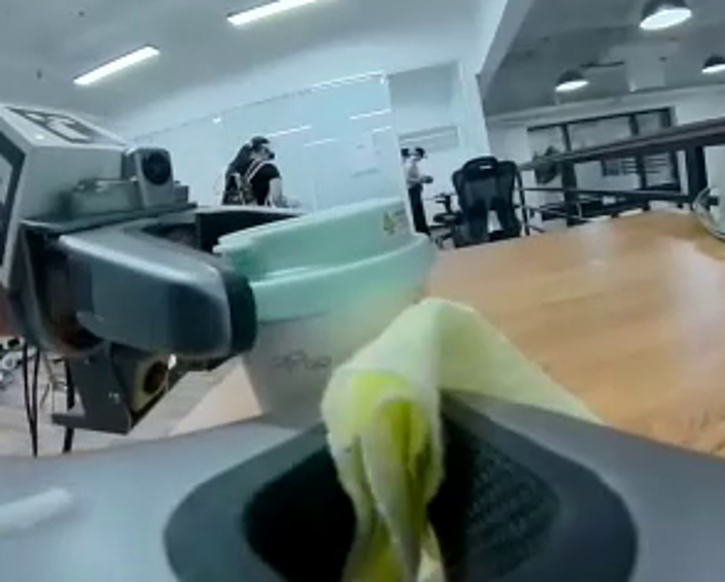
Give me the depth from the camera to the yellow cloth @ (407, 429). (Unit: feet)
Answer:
approx. 0.3 feet
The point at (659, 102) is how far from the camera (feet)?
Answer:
approx. 13.7 feet
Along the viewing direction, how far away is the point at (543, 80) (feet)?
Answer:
approx. 14.8 feet
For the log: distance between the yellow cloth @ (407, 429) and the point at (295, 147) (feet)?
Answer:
approx. 14.8 feet
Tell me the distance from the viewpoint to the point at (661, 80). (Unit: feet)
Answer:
approx. 13.2 feet
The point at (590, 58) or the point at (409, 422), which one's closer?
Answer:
the point at (409, 422)
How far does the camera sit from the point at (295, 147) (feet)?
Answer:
approx. 13.8 feet
